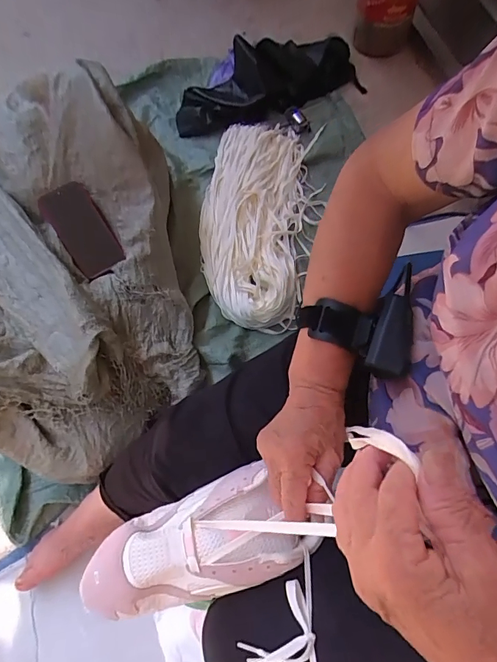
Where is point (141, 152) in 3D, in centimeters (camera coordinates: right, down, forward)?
(-21.0, -35.0, 80.8)

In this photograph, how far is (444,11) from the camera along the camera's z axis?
92.9 centimetres

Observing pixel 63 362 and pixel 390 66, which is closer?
pixel 63 362

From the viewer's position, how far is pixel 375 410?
0.39 meters

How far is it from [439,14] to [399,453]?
3.670 ft

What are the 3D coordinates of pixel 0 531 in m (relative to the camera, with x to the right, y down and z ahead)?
(-0.444, 0.360, 0.743)

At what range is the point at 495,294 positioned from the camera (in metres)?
0.24

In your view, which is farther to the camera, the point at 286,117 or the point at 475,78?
the point at 286,117

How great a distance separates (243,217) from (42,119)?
0.42 meters

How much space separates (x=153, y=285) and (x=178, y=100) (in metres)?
0.68

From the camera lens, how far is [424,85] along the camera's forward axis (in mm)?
1126

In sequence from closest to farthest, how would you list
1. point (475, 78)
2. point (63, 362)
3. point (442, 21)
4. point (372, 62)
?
point (475, 78)
point (63, 362)
point (442, 21)
point (372, 62)

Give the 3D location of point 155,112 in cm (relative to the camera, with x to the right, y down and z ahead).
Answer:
(-25.8, -60.6, 114.3)

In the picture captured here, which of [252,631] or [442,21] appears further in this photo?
[442,21]

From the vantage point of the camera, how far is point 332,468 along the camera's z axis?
339 mm

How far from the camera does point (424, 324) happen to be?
0.36m

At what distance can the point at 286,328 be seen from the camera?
851 mm

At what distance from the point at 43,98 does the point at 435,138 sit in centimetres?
77.2

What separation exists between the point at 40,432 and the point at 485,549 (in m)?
0.65

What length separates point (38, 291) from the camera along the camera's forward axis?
26.34 inches

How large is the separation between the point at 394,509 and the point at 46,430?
2.017 ft

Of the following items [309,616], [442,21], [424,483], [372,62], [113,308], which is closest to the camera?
[424,483]

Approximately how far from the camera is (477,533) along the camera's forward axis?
0.19 metres
